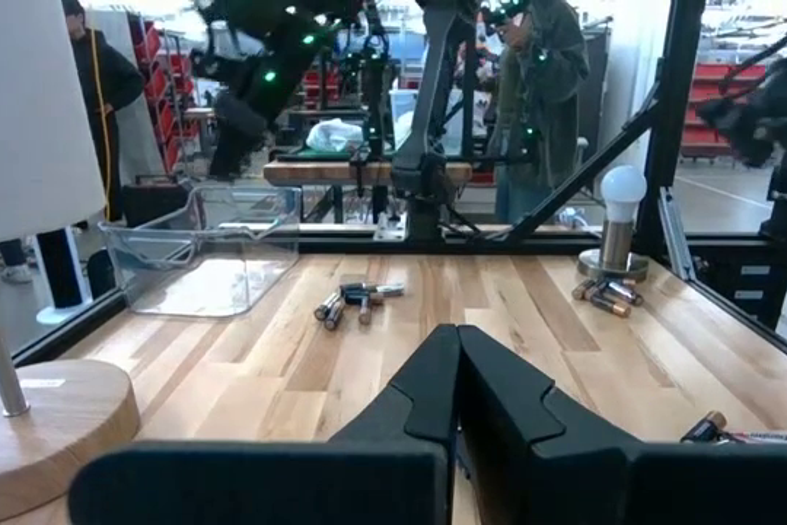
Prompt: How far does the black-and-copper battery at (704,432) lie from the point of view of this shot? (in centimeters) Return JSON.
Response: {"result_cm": 34.9}

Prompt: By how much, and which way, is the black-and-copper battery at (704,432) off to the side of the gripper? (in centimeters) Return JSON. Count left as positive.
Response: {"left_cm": -20.3}

